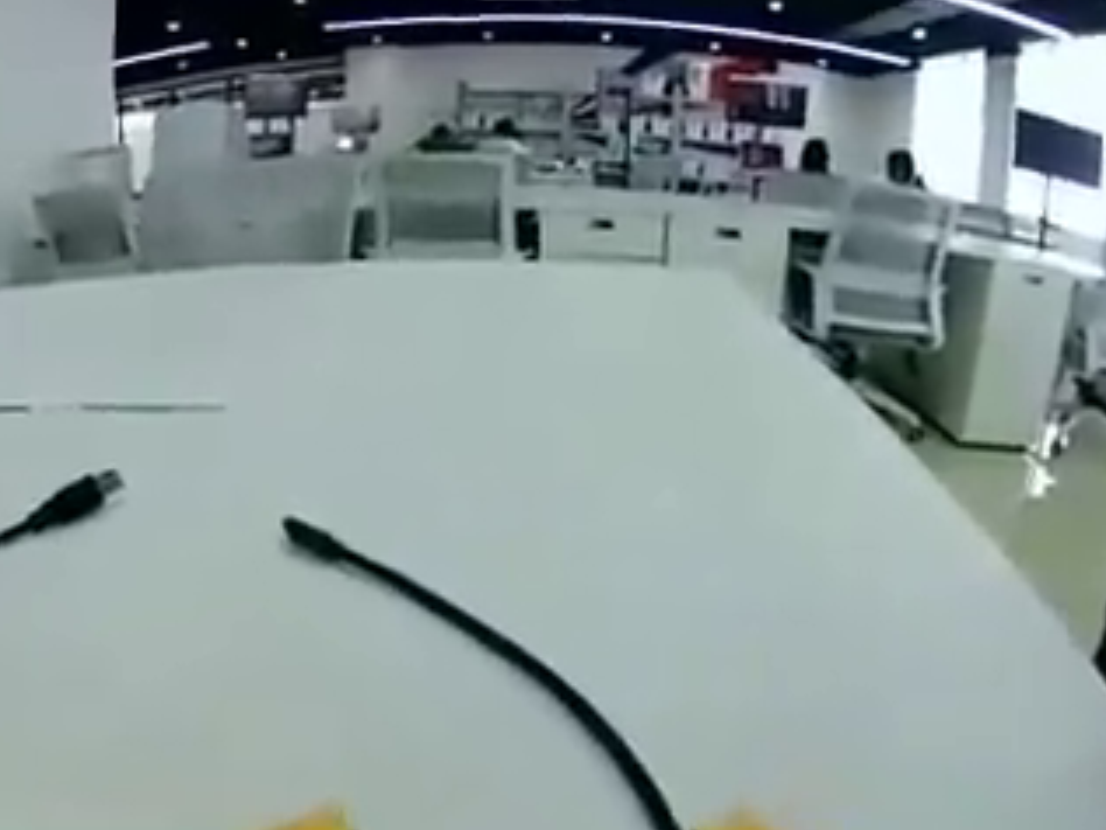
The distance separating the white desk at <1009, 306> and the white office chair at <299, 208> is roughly ninety-six inches.
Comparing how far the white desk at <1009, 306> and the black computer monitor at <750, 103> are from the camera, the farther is the black computer monitor.
